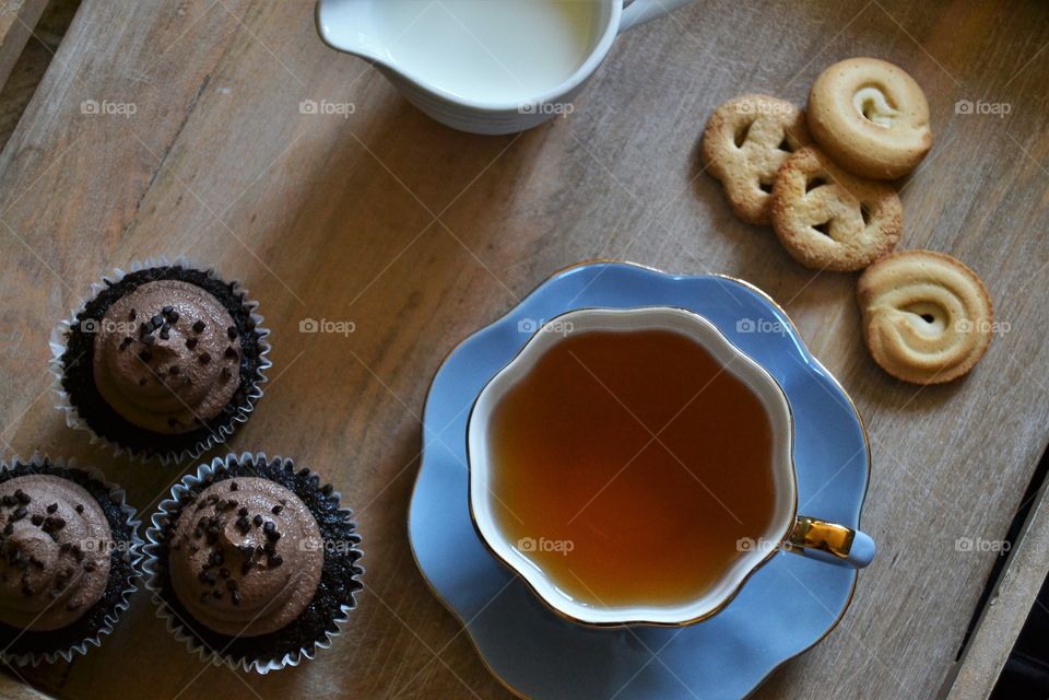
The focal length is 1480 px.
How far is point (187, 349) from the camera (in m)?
0.448
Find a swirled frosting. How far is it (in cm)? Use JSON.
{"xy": [246, 557], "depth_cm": 43.2}
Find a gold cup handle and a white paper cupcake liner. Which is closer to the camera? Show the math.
Gold cup handle: at (831, 543), depth ≈ 42.2 cm
White paper cupcake liner: at (219, 431), depth ≈ 46.6 cm
Compare the depths: 42.2 < 46.6
Answer: gold cup handle
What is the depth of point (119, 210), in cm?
48.5
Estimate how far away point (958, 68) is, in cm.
50.0
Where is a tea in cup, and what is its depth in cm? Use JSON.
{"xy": [638, 468], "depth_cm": 43.9}
